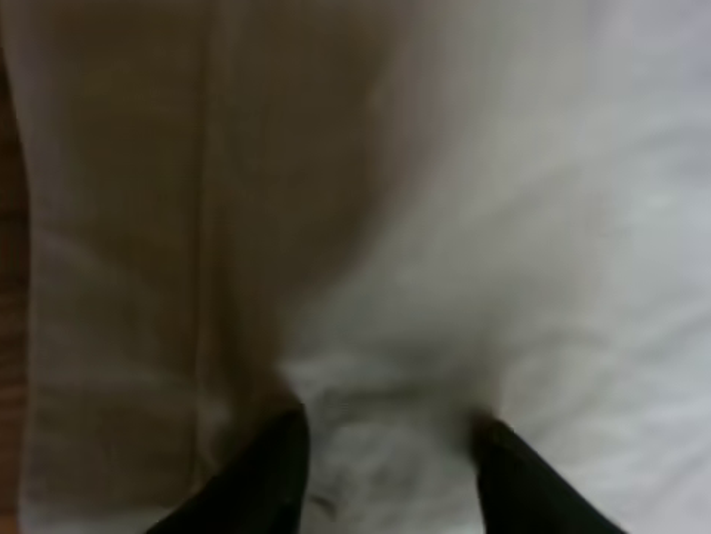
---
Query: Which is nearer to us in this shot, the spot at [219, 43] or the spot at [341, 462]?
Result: The spot at [219, 43].
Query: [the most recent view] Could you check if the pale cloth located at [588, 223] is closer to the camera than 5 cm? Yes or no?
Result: No.
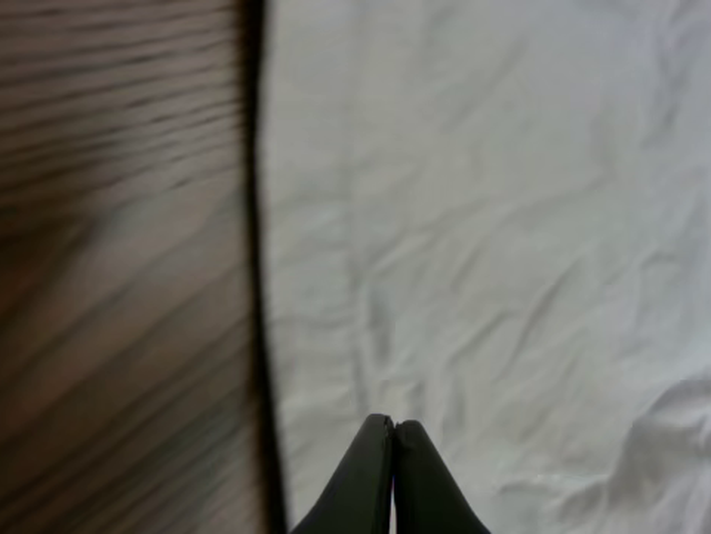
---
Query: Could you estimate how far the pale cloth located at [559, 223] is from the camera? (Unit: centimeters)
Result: 20.9 cm.
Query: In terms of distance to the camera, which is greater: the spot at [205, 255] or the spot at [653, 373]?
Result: The spot at [653, 373].
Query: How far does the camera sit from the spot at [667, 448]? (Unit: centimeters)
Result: 27.1 cm.
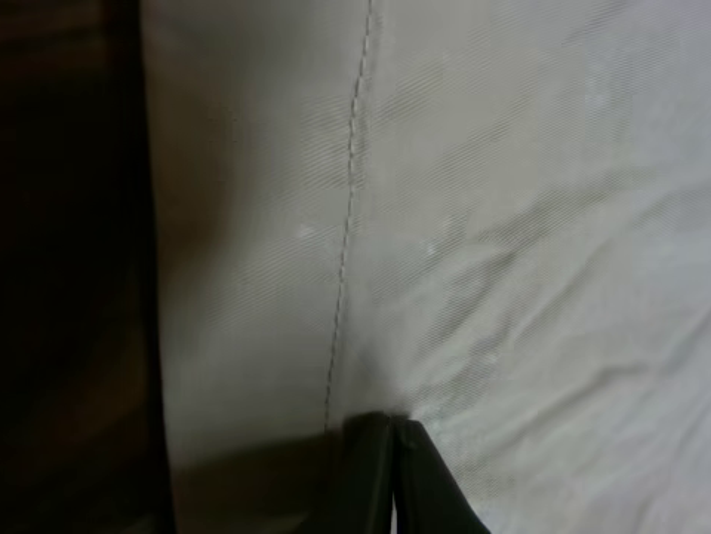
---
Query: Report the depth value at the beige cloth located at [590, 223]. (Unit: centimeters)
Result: 10.8 cm.
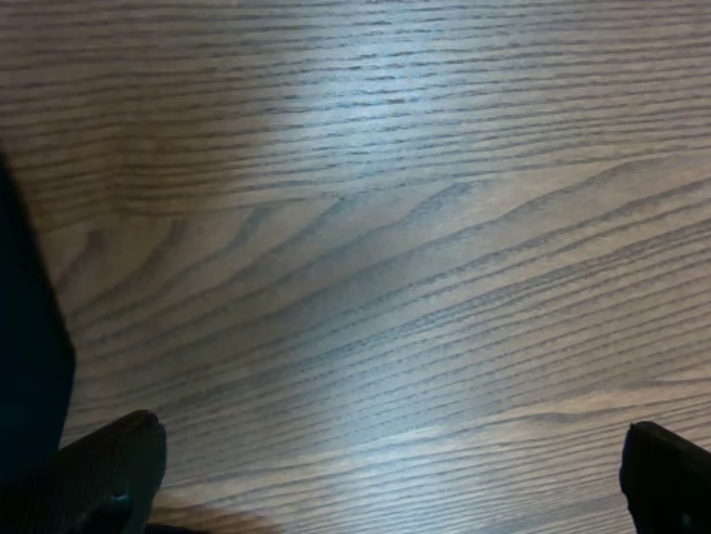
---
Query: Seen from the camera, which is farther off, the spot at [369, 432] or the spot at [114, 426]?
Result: The spot at [369, 432].
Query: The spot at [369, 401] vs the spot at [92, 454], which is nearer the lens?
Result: The spot at [92, 454].
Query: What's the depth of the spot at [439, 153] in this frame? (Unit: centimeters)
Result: 19.8 cm.
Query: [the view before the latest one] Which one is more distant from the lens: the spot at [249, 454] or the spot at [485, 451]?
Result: The spot at [485, 451].
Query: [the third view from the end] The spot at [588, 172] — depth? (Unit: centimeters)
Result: 21.5 cm.
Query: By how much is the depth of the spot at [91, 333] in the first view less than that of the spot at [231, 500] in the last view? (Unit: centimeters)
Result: 13.2 cm.
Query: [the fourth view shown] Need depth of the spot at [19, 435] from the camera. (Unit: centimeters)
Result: 20.1 cm.
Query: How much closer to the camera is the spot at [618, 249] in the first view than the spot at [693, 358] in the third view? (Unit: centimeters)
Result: 3.6 cm.
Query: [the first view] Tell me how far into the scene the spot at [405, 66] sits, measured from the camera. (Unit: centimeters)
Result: 8.5 cm.
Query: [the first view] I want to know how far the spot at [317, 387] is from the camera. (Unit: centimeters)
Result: 10.2 cm.
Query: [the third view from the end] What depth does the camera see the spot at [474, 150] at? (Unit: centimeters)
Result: 18.3 cm.
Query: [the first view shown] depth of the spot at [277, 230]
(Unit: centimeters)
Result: 9.3 cm.
